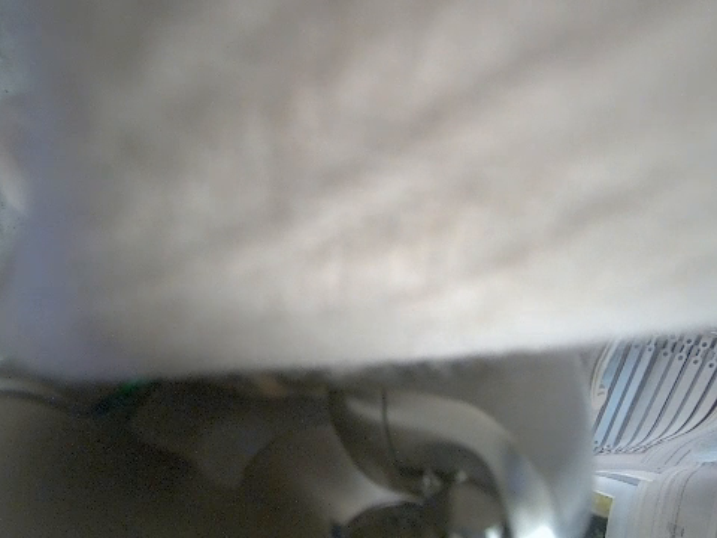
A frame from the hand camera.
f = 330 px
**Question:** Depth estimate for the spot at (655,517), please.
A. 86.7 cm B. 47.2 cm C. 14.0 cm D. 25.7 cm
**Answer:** B

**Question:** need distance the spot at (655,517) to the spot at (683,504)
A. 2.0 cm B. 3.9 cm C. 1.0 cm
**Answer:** B

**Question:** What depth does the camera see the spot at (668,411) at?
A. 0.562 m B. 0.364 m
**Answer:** B

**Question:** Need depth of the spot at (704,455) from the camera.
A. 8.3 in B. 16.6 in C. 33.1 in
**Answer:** B

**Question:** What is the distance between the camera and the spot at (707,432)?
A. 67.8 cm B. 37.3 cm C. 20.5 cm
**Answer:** B

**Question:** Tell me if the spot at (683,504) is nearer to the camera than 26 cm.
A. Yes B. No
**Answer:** B

